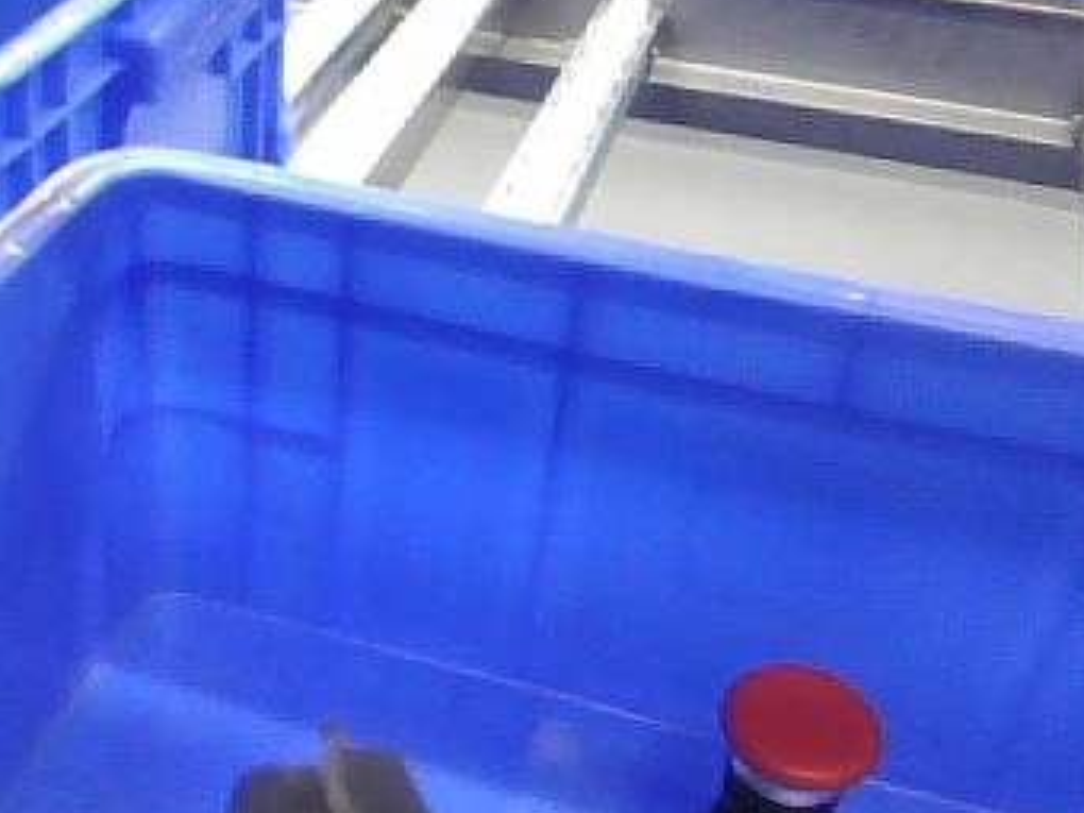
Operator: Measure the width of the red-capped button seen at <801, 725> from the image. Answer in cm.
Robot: 3.6 cm
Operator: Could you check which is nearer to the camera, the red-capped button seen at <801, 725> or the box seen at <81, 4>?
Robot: The red-capped button
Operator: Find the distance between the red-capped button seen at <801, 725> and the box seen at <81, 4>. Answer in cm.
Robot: 30.8 cm
